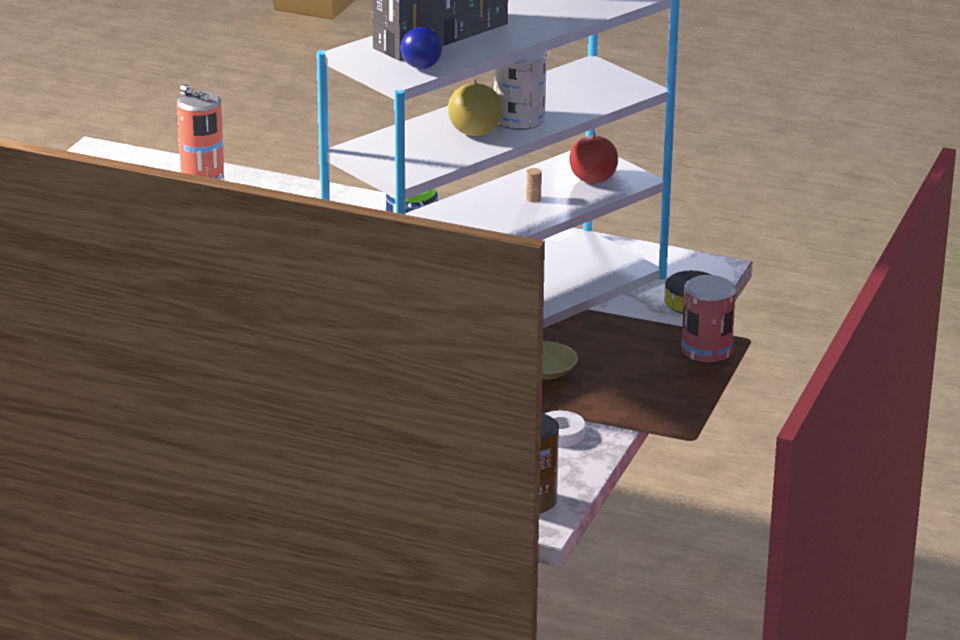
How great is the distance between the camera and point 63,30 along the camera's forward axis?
6.776 meters

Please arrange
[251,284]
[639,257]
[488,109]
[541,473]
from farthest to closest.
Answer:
[639,257], [488,109], [541,473], [251,284]

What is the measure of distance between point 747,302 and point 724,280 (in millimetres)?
1659

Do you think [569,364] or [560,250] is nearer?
[569,364]

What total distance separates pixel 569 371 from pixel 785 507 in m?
0.640

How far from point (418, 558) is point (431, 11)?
784 mm

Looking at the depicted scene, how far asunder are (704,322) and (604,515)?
104.3 centimetres

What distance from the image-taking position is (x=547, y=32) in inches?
150.56

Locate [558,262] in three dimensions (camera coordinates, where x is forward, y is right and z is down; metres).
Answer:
(4.176, 0.120, -0.088)

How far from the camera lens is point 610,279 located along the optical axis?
162.56 inches

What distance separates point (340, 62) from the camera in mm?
3732

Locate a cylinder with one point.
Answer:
(533, 185)

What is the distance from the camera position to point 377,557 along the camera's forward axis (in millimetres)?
3460

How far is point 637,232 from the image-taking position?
584.6 cm

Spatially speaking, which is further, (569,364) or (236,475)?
(569,364)

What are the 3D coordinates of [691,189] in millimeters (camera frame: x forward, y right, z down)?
(6029, 468, -289)

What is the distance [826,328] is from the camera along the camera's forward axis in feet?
17.999

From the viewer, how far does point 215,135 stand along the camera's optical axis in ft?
13.337
